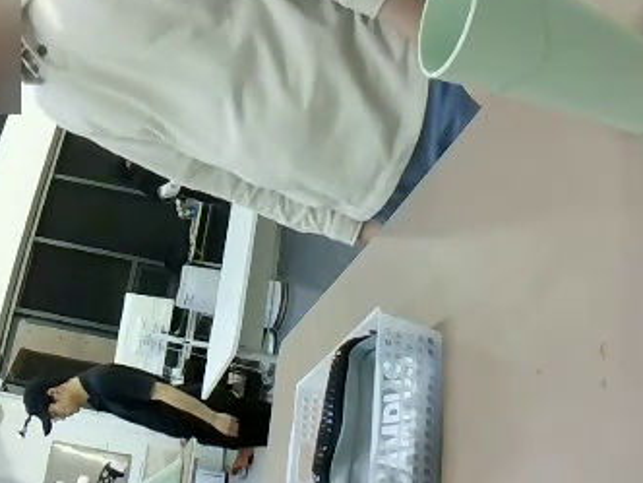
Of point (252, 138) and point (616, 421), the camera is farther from point (252, 138).
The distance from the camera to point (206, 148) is 94.1cm.
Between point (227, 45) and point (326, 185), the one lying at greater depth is point (326, 185).
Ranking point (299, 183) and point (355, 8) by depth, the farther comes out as point (299, 183).
